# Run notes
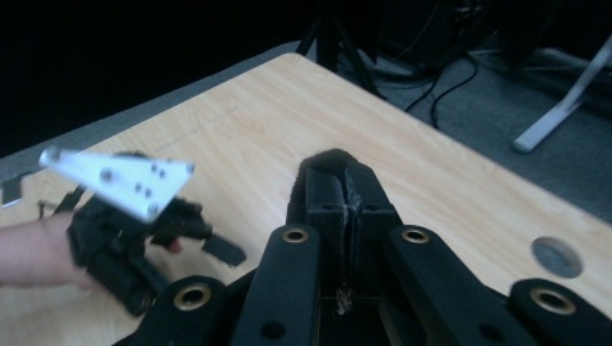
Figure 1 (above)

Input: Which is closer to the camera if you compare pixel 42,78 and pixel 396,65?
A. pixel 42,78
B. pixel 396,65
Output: A
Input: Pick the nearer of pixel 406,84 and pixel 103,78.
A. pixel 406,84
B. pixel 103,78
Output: B
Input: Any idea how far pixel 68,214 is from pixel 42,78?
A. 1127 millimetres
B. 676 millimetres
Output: A
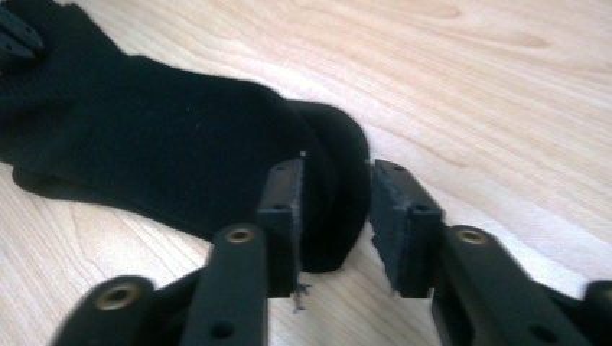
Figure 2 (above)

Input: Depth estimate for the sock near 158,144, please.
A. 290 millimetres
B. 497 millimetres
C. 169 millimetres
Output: C
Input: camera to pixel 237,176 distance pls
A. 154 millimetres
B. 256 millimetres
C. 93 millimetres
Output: A
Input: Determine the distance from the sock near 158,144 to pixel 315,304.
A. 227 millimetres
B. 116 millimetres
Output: B
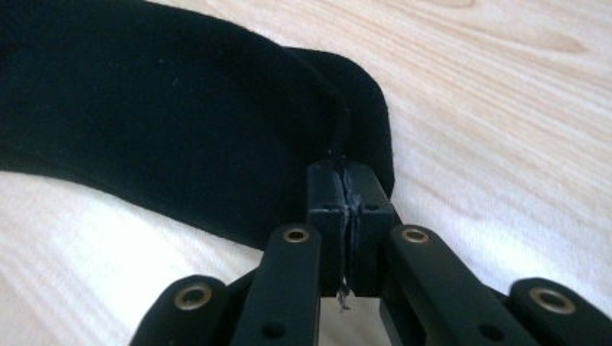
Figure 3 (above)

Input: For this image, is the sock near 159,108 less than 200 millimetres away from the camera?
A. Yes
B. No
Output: A
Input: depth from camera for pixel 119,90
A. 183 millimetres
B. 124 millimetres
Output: B
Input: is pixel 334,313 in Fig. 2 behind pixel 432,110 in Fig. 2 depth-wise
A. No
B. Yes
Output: A
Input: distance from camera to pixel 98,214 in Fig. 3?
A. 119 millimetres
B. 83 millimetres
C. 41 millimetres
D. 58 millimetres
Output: A
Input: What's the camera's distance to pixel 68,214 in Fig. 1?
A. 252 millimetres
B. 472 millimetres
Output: A
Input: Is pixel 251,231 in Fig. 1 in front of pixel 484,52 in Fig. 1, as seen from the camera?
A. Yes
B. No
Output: A
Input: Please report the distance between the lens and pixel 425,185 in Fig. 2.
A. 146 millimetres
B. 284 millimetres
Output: A
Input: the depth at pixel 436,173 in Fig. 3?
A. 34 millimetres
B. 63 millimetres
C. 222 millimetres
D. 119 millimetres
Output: D
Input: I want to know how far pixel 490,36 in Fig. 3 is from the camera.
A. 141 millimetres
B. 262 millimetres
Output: A
